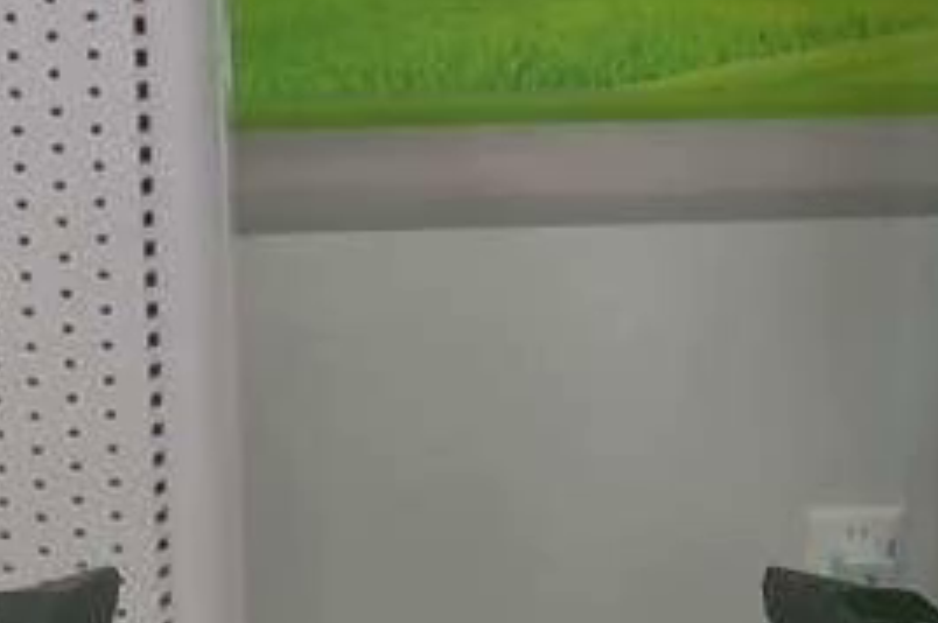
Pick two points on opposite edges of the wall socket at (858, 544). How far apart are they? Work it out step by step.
Actual size ≈ 8.2 cm
Edge pixels: (806, 544), (901, 544)
Size in the image = 901 - 806 = 95 px
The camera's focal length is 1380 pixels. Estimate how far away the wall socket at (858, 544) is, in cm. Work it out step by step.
Distance = focal length * actual size / size in the image = 1380 * 8.2 / 95 = 119.1 cm
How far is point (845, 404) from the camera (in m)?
1.168
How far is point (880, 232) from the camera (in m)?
1.138
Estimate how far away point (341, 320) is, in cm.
113.5
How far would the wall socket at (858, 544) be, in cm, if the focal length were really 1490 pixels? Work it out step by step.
Distance = focal length * actual size / size in the image = 1490 * 8.2 / 95 = 128.6 cm
